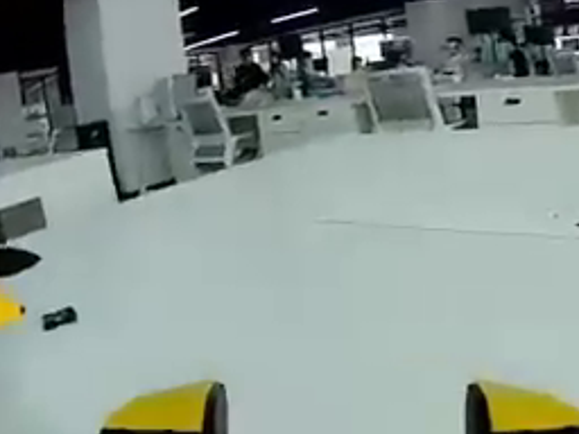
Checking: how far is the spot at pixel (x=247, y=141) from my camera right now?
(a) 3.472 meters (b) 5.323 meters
a

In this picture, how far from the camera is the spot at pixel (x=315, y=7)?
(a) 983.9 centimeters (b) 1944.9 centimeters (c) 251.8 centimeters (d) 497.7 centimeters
d

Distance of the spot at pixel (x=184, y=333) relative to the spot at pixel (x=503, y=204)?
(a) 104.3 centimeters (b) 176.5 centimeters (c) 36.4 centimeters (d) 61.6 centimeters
c

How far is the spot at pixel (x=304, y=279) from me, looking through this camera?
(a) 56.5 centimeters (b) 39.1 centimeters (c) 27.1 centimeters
b

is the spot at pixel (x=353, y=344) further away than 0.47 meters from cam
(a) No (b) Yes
a

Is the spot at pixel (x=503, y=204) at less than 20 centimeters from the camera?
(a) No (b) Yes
a

